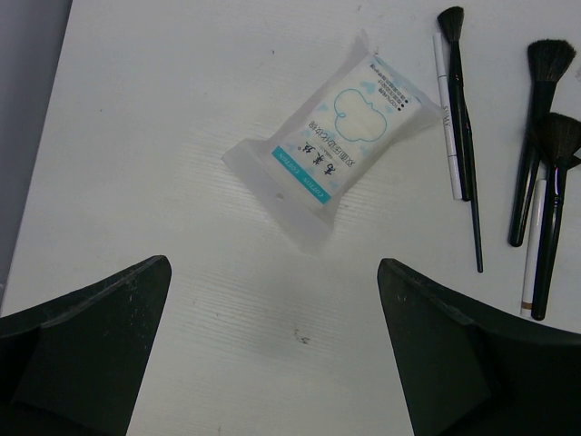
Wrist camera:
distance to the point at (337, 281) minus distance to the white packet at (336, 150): 0.044 m
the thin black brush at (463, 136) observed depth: 0.320 m
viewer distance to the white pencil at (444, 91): 0.322 m
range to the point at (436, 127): 0.325 m
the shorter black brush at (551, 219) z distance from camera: 0.316 m
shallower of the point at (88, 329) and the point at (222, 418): The point at (88, 329)
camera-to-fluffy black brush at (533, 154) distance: 0.314 m
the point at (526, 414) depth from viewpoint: 0.062 m
